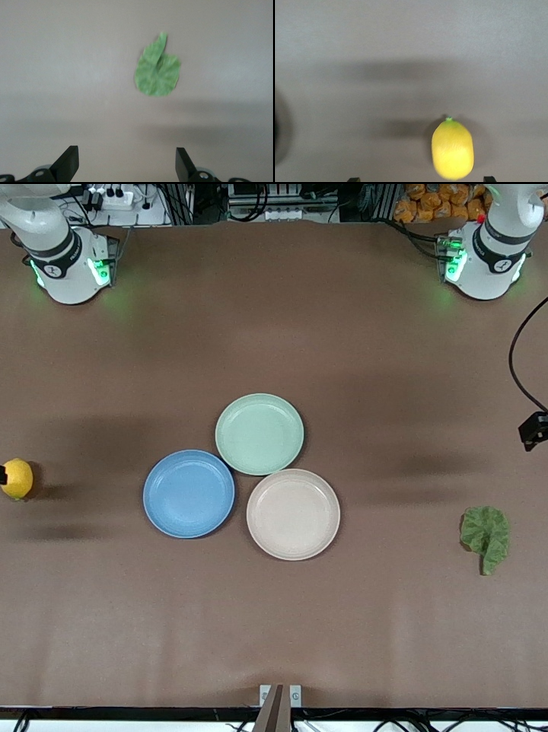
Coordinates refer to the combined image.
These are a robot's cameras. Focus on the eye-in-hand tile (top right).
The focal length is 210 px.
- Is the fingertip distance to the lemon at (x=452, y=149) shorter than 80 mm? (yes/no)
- no
